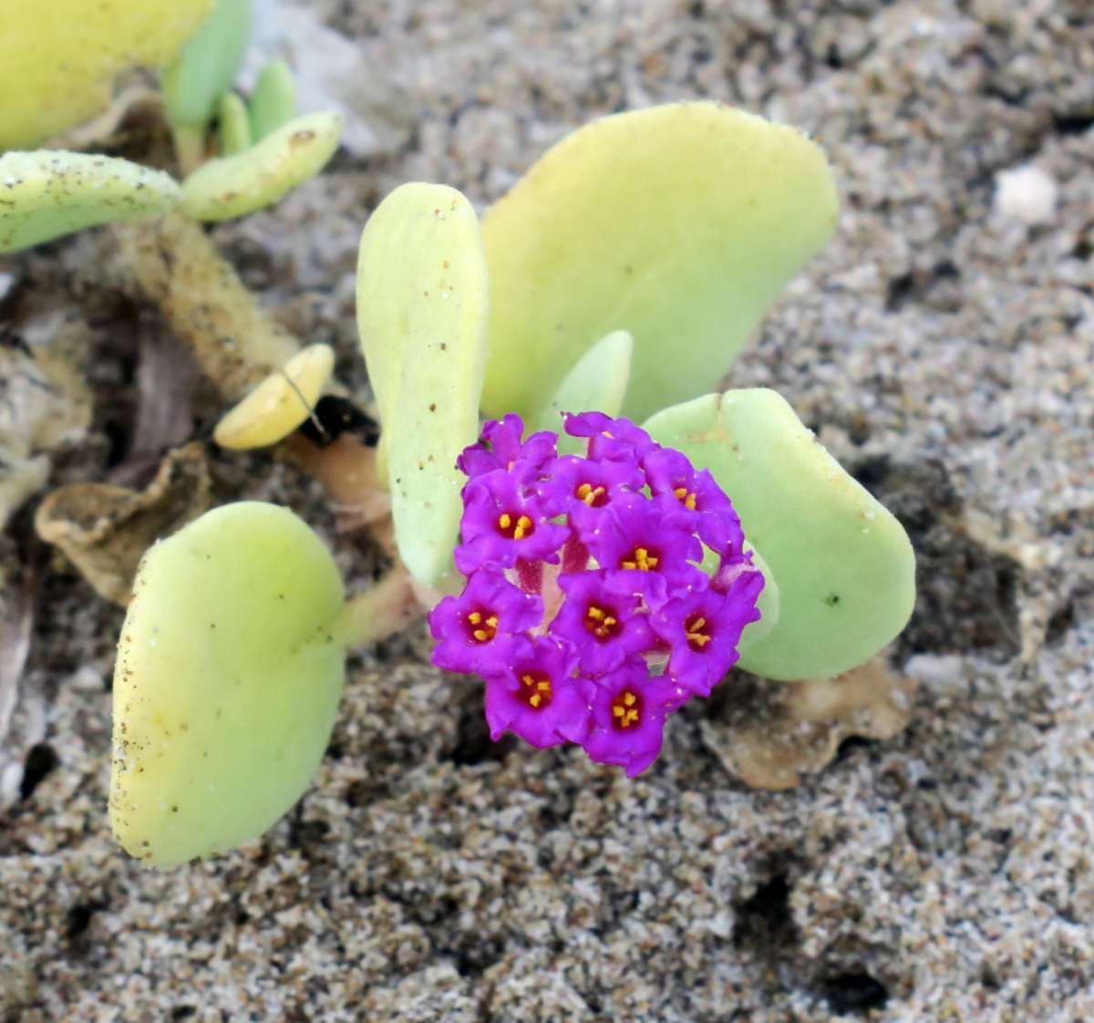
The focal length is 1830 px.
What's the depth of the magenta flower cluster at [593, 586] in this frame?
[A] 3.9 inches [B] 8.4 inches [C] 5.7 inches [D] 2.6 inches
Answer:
C
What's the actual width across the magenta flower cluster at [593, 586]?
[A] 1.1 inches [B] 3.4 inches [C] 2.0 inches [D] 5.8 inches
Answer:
A
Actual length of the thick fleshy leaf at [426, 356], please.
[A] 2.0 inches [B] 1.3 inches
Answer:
B
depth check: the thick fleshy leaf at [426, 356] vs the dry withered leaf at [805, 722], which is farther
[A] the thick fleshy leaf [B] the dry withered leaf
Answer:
B
